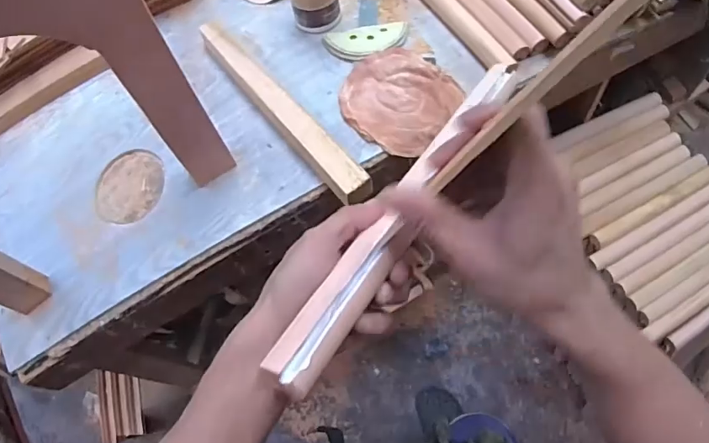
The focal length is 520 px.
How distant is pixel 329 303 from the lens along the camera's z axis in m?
0.324

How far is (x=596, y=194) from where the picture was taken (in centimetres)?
90.3

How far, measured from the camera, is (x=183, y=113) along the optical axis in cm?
52.8

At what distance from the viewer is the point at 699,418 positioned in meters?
0.289

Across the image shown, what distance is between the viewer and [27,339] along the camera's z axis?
594mm

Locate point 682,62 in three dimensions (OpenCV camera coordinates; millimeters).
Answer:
(1015, -518, 1335)

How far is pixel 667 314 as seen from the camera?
2.734ft

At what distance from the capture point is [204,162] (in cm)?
62.1

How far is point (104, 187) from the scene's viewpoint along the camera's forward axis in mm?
680

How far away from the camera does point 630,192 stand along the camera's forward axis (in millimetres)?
907

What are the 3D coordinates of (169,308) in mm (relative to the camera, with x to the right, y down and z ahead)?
(-254, 116, 670)

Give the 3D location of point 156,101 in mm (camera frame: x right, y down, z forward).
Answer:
(-200, -122, 485)
